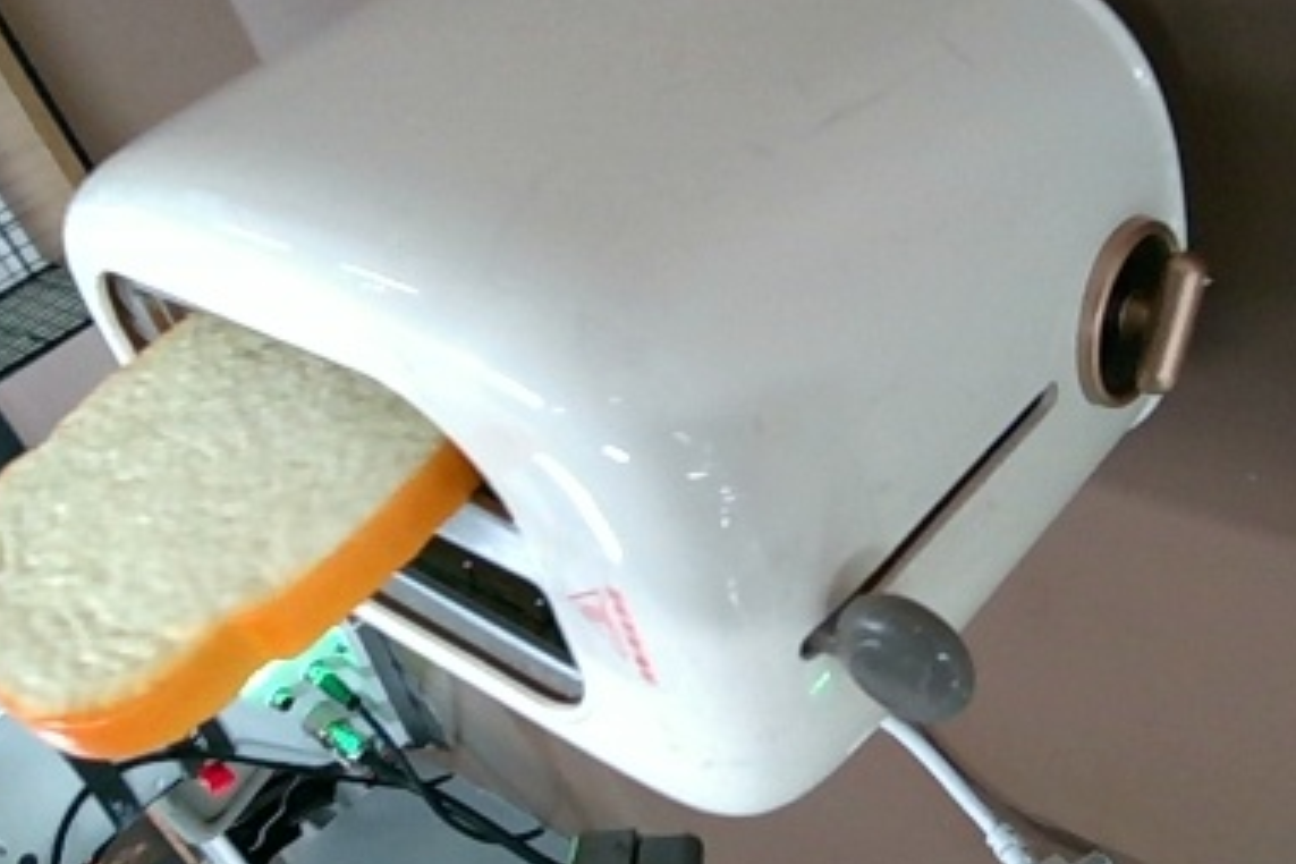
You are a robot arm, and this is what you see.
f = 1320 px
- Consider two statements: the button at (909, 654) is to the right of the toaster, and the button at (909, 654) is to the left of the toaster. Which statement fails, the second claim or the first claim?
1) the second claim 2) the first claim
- 1
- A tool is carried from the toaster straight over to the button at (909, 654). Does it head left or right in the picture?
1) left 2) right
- 2
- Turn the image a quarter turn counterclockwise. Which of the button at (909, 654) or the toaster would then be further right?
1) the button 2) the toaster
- 1
